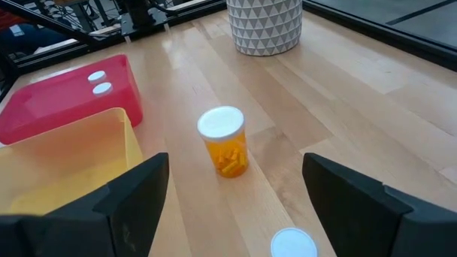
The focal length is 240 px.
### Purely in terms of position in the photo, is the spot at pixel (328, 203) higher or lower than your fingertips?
Lower.

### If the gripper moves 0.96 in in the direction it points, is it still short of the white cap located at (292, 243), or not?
No.

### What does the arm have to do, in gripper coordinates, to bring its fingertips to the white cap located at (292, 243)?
3 cm right, 6 cm down, 1 cm forward.

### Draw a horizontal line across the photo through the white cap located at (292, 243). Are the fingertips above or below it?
Above.

